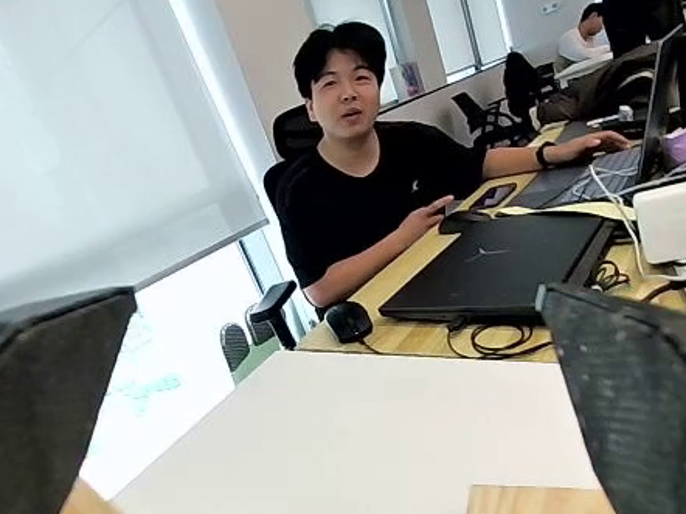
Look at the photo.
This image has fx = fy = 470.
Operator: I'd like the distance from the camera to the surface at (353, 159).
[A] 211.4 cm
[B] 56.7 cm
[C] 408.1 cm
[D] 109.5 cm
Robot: D
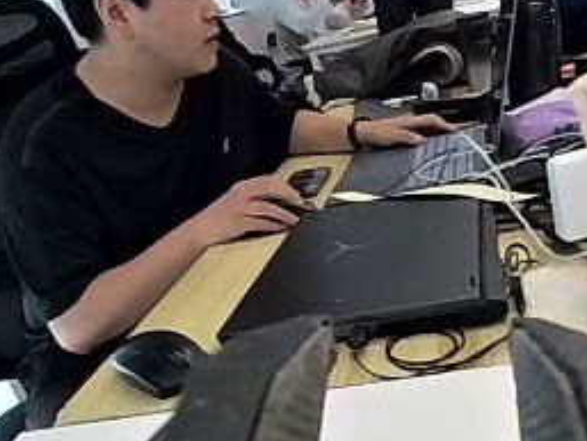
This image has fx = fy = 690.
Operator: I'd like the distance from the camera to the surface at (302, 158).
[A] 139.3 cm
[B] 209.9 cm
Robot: A
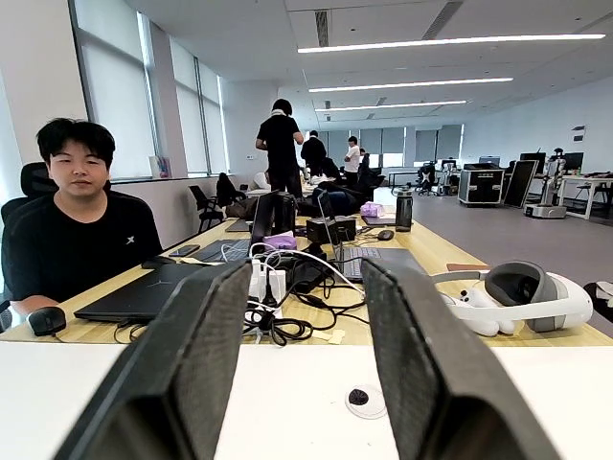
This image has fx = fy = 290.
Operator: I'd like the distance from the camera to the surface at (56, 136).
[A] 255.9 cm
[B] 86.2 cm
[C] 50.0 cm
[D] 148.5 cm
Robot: B
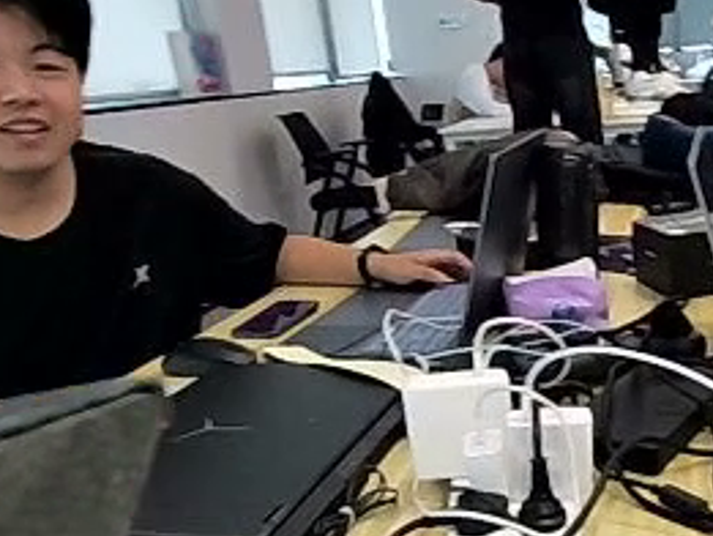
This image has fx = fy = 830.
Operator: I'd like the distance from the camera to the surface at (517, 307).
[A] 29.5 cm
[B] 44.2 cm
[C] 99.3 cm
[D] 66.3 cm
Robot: C
